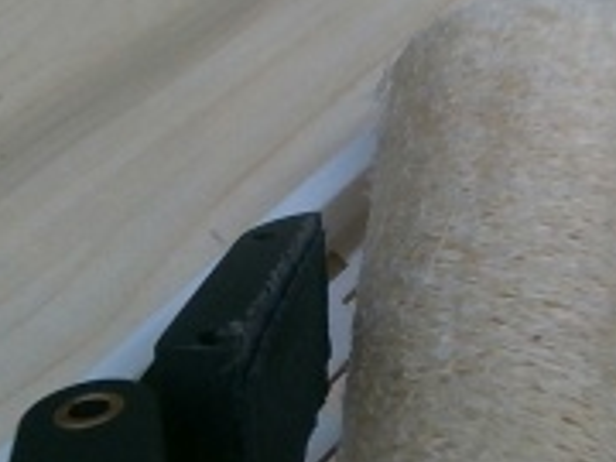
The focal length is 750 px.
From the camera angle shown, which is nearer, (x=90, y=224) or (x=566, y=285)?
(x=566, y=285)

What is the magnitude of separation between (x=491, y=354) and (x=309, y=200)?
0.061 metres

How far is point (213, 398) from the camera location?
0.071m

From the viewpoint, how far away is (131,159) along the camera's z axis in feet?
0.540

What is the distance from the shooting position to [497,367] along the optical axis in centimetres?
7.9

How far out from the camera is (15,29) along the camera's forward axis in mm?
187

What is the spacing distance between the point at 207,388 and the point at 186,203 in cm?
9.0

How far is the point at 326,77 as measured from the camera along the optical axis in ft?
0.540

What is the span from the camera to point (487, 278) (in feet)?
0.274

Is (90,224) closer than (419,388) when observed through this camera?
No

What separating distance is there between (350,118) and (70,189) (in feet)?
0.193

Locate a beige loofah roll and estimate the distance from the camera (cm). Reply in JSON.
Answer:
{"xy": [525, 326], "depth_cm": 8.0}

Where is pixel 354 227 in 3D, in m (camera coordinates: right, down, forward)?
(0.009, -0.001, 0.144)

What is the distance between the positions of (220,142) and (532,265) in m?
0.094

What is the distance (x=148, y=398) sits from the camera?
70 millimetres

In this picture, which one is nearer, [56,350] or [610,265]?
[610,265]

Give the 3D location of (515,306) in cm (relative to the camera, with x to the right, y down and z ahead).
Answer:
(2.3, 0.9, 8.1)

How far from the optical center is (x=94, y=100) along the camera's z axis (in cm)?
17.3
